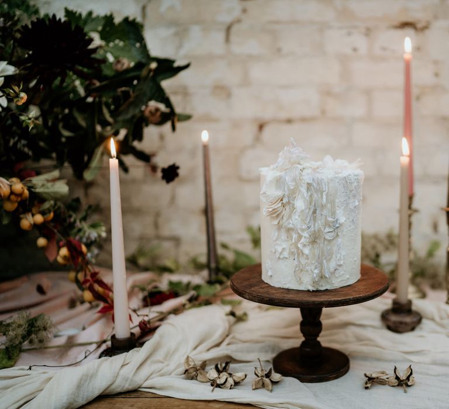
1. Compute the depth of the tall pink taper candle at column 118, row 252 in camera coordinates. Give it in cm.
104.0 centimeters
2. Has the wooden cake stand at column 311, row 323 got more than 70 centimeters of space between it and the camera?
Yep
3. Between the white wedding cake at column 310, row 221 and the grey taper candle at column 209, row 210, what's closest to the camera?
The white wedding cake
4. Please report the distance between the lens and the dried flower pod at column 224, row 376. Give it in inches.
40.0 inches
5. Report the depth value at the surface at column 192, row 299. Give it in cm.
128.0 centimeters
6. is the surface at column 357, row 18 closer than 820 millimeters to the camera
Nope
